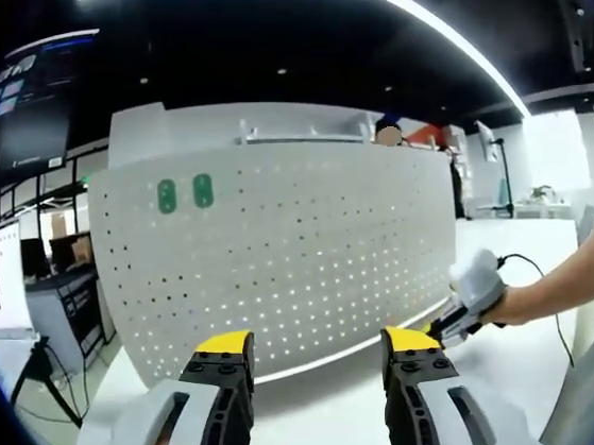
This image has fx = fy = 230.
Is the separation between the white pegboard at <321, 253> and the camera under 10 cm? No
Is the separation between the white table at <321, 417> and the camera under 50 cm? Yes
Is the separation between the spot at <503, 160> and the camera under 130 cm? No
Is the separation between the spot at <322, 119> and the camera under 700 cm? Yes
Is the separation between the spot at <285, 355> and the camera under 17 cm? No
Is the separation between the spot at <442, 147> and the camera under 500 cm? Yes
